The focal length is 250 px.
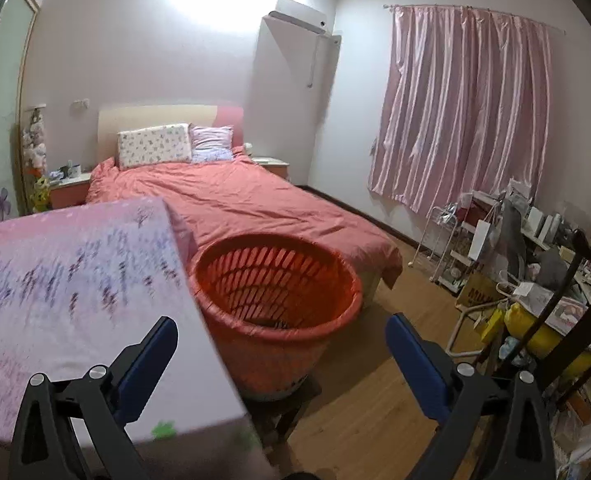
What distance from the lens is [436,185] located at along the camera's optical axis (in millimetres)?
2063

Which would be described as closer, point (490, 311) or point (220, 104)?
point (490, 311)

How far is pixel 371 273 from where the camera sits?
4.347ft

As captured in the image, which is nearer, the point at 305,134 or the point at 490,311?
the point at 490,311

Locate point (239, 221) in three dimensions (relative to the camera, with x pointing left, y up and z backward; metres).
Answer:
(0.256, 0.084, -1.154)

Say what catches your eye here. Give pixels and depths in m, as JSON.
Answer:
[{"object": "orange-red slatted basket", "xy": [275, 291], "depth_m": 0.559}]

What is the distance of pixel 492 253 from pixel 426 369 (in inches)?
75.91

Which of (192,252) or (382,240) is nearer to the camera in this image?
(192,252)

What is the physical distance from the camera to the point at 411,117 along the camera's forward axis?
6.873 ft

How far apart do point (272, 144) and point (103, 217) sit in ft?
8.793

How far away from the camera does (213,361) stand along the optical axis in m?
0.223

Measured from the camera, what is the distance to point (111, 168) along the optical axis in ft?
5.248

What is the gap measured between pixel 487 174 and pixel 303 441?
2284 millimetres

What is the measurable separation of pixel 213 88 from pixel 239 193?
1486 mm

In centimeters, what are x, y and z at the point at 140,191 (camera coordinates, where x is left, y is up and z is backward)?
(94.3, 30.5, -133.5)

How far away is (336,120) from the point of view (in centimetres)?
293.4

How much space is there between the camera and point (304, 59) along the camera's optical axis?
2.584 m

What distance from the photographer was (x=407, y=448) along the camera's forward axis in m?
0.681
